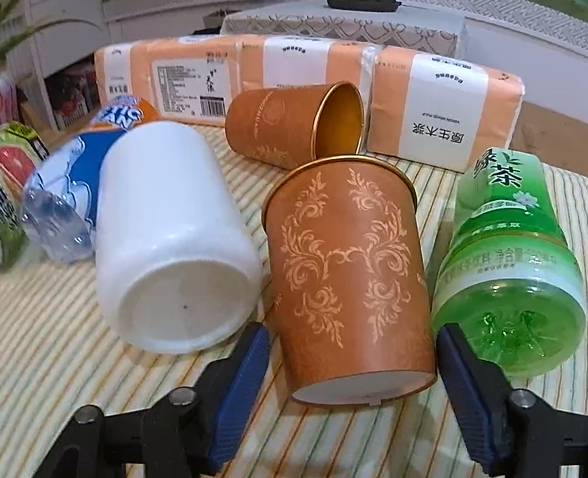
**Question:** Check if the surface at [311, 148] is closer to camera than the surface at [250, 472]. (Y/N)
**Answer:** N

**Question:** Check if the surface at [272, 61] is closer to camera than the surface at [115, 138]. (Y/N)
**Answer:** N

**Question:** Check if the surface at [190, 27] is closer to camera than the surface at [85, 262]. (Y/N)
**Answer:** N

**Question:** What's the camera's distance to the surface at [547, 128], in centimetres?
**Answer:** 102.1 cm

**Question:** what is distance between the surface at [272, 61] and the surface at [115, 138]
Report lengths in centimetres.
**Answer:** 13.4 cm

